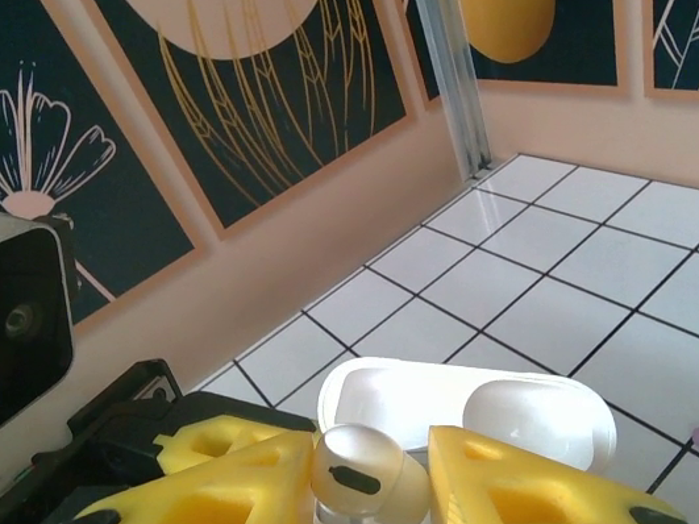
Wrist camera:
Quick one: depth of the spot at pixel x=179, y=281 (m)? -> I'd estimate 0.627 metres.
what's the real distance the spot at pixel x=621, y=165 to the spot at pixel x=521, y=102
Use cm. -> Just about 16.0 centimetres.
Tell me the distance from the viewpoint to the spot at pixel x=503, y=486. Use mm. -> I'd say 69 millimetres.
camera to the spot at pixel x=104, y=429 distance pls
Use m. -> About 0.134 metres from the camera.
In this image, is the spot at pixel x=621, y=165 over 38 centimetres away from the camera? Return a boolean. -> true
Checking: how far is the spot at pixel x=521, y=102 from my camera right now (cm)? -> 71.0 centimetres or so.
